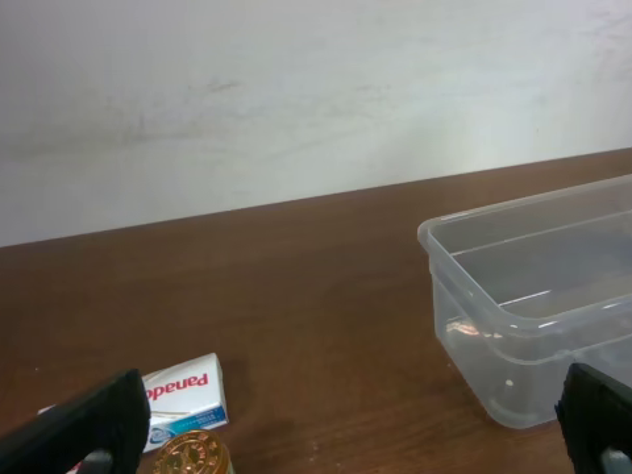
Which one is less deep in the scene, the point at column 105, row 296 or the point at column 41, row 235?
A. the point at column 105, row 296
B. the point at column 41, row 235
A
How far is the point at column 66, row 75 from where the picture was taken?
A. 53.2 centimeters
B. 86.0 centimeters
A
Estimate the distance from the camera to the point at column 370, row 453.
A. 45.8 centimeters
B. 26.7 centimeters
B
How much distance lies between the point at column 562, row 282 and the point at column 66, row 75, point to point?
A. 95.1 centimeters
B. 153.8 centimeters
C. 58.8 centimeters
D. 36.3 centimeters
C
Is the separation between the point at column 562, row 282 and the camera under 60 centimeters?
A. No
B. Yes
B
